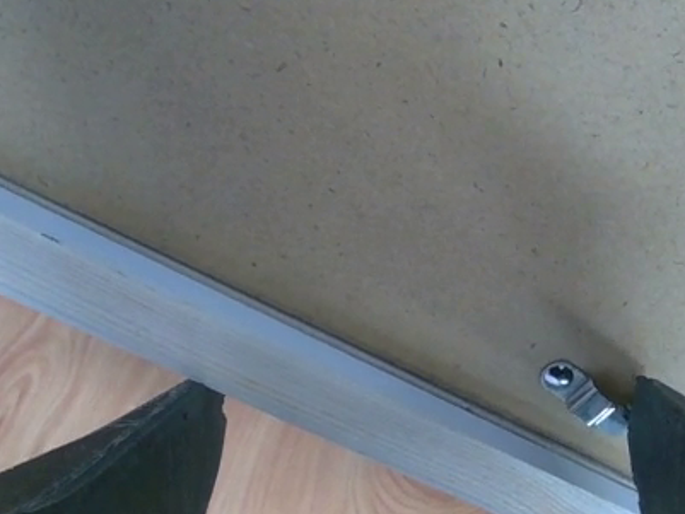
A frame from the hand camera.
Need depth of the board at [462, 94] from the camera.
about 0.121 metres
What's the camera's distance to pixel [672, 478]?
about 0.115 metres
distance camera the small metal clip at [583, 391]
about 0.143 metres
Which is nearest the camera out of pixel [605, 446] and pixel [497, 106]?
pixel [497, 106]
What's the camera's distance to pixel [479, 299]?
about 0.138 metres
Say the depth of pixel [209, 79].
about 0.125 metres
